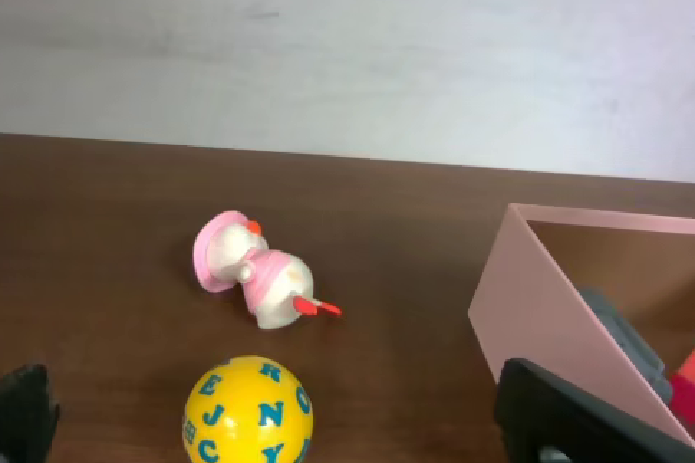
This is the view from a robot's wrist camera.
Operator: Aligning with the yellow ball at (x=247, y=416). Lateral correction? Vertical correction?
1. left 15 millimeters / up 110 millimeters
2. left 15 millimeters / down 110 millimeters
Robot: 2. left 15 millimeters / down 110 millimeters
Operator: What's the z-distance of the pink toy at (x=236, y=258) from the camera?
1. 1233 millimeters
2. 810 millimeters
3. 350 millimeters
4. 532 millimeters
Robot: 3. 350 millimeters
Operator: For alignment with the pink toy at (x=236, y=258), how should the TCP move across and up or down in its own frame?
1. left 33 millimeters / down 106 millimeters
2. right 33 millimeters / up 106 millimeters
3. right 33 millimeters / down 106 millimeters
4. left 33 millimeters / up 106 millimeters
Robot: 1. left 33 millimeters / down 106 millimeters
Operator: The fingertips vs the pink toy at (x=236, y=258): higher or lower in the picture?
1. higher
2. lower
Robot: 2. lower
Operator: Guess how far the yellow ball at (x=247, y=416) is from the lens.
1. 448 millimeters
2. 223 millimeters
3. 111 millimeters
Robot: 2. 223 millimeters
